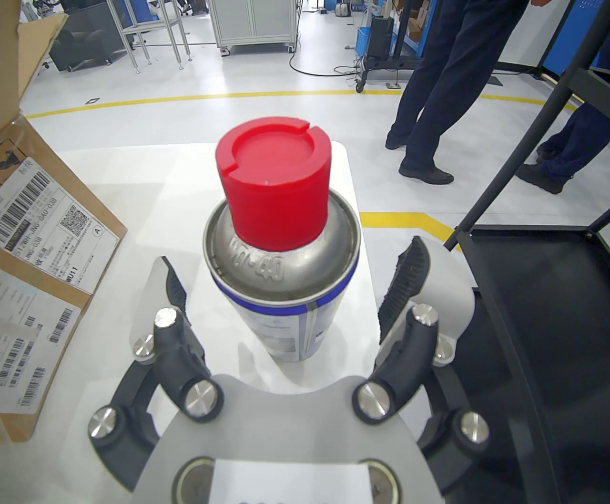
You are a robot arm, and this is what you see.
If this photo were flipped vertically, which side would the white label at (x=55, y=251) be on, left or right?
left
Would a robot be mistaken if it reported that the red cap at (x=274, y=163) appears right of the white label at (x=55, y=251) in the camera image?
no
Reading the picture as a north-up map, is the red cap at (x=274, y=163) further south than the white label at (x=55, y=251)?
no
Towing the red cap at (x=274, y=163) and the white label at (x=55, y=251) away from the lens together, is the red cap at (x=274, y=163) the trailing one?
yes
